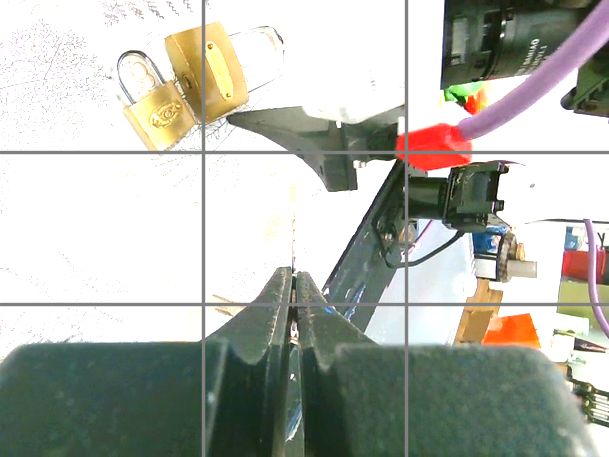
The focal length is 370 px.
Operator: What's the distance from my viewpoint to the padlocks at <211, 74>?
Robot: Approx. 247 millimeters.
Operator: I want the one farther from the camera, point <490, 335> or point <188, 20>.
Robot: Point <490, 335>.
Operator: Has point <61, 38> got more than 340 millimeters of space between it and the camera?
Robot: No.
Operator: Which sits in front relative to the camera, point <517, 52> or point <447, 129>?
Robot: Point <447, 129>.
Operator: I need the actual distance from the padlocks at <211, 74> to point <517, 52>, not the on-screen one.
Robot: Approx. 178 millimeters.
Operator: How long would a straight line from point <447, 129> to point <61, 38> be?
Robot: Approx. 196 millimeters.
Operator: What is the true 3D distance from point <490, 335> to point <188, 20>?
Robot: Approx. 2217 millimeters.
